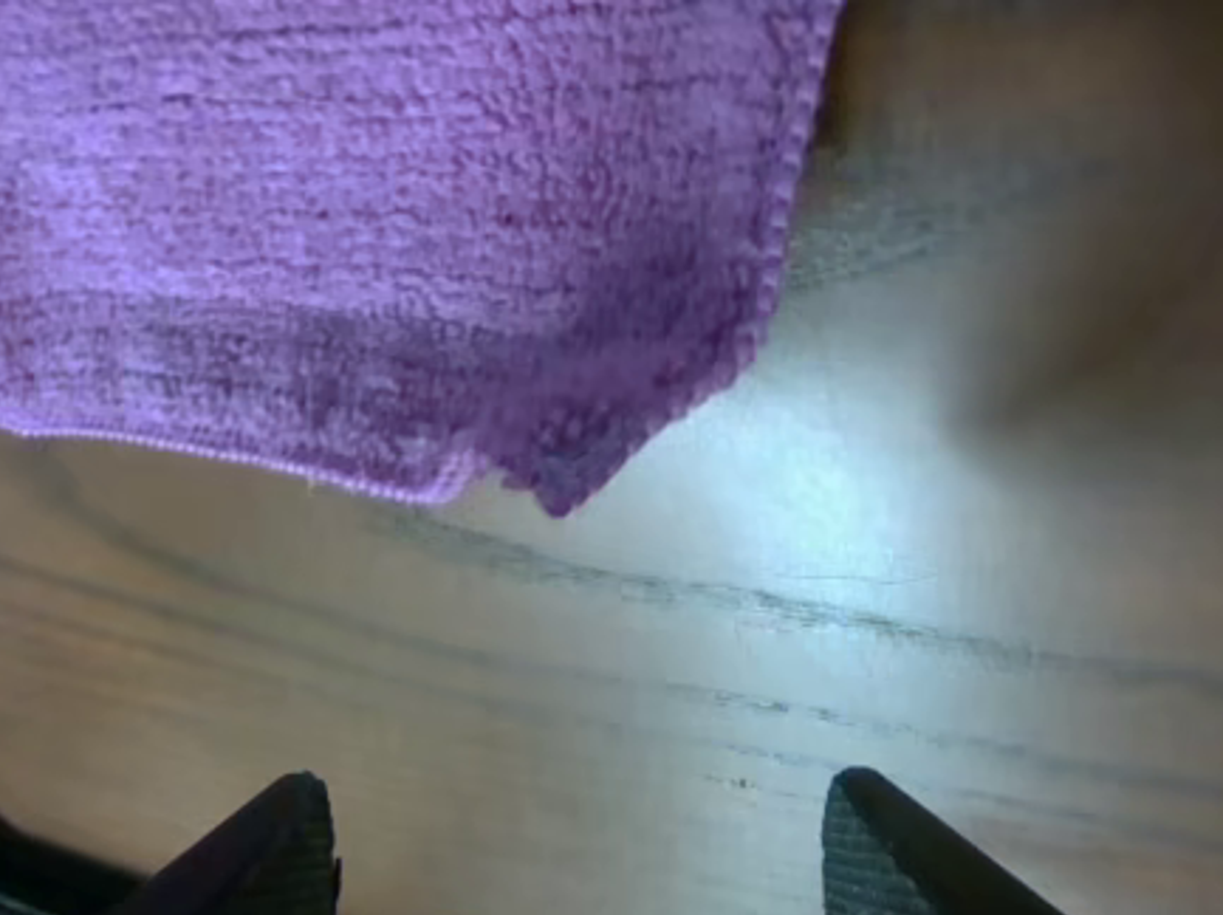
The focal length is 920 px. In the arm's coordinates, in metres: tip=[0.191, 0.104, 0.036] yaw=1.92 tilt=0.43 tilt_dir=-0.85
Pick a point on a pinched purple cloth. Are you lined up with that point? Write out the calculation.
Pinched purple cloth: pixel (354, 241)
Spot straight below the gripper: (708, 564)
Offset right in the picture ≈ -0.054 m
Offset up in the picture ≈ 0.042 m
Picture right, in the arm's axes = (cos(yaw), sin(yaw)) = (cos(1.92), sin(1.92)) = (-0.342, 0.940)
Picture up, in the arm's axes = (-sin(yaw), cos(yaw)) = (-0.940, -0.342)
Move = offset right × picture right + offset up × picture up = -0.054 × (-0.342, 0.940) + 0.042 × (-0.940, -0.342) = (-0.021, -0.065) m
Target = tip + move = (0.191, 0.104) + (-0.021, -0.065) = (0.170, 0.039) m
Distance to move = √((-0.021)² + (-0.065)²) = 0.068 m
Lined up (within 0.02 m)? 0.068 ≥ 0.02, so no
